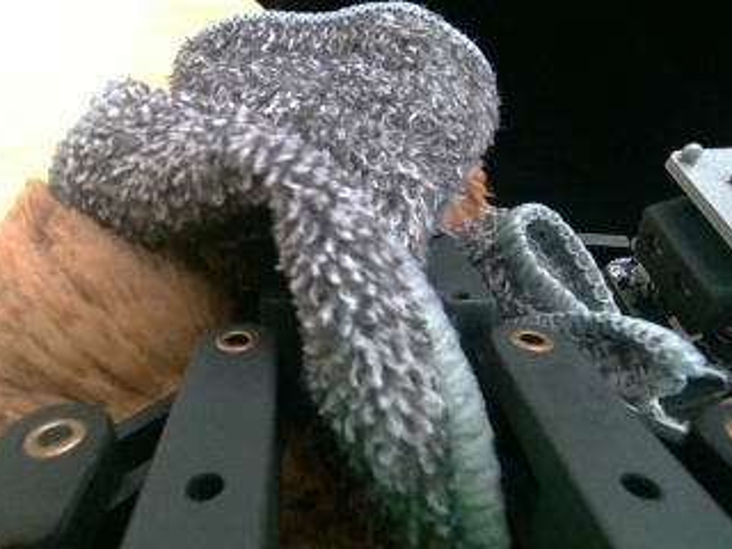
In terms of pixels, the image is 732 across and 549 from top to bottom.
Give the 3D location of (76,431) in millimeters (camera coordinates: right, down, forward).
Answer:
(-37, 20, 59)

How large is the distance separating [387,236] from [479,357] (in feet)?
0.09

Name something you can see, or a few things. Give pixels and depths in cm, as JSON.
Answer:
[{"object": "grey garment", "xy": [355, 264], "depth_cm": 7.3}]

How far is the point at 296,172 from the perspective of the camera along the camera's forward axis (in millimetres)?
77

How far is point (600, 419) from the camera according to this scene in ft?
0.20

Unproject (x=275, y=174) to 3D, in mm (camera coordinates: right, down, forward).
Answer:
(-14, -16, 77)

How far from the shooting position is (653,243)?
17.9cm

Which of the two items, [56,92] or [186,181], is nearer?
[186,181]

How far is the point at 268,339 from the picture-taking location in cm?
7.8

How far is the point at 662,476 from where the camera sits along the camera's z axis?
5.4cm

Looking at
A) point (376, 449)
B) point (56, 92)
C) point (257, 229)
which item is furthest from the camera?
point (56, 92)

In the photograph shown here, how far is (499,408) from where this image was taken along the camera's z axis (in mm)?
77

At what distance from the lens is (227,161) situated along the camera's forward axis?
0.08 meters

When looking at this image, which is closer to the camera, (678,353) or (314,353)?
(314,353)

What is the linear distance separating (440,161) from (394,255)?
32 mm

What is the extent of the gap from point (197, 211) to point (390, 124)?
0.04 m

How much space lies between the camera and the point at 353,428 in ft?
0.23

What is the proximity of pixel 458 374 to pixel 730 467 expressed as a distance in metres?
0.03
